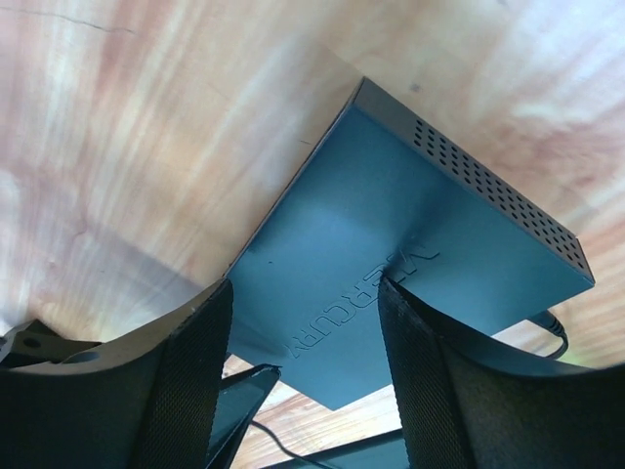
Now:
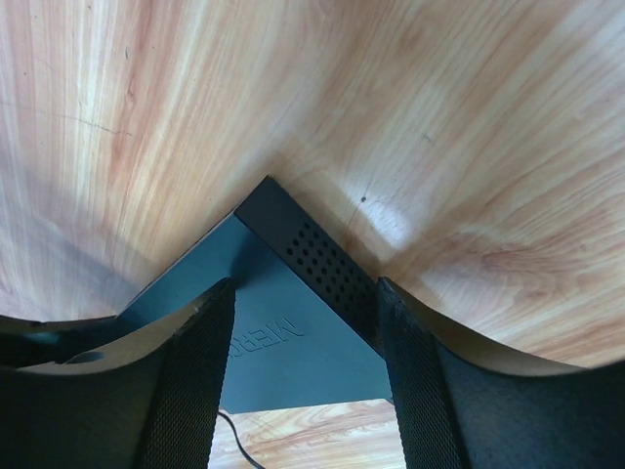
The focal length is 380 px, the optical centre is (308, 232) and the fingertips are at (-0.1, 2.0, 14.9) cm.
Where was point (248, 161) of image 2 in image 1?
[282, 53]
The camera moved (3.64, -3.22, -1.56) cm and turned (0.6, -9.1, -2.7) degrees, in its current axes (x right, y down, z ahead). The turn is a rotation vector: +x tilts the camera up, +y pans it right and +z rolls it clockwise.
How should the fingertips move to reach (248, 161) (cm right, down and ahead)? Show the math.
In image 1: (282, 53)
Lens distortion: small
Corrected for the turn = (282, 53) rotated by (-0.6, 9.1, 2.7) degrees = (351, 58)
Parallax in x = 351 - 248 = 103 px
Pixels from centre = 351 - 308 = 43 px
Depth = (focal length · move right - pixels from centre · move ahead) / parallax = (380 · 3.64 - 43 · (-1.56)) / 103 = (1383.2 - (-67.08)) / 103 = 1450.28 / 103 = 14.1 cm
Right of the camera = (x - centre x) · depth / focal length = (248 - 308) · 14.1 / 380 = -2.2 cm
Down from the camera = (y - centre y) · depth / focal length = (161 - 232) · 14.1 / 380 = -2.6 cm
Offset = (right, down, depth) - fingertips = (-2.2, -2.6, 14.1) - (-0.1, 2.0, 14.9) = (-2.1, -4.6, -0.8) cm
Would closing now pinch that exact spot? no
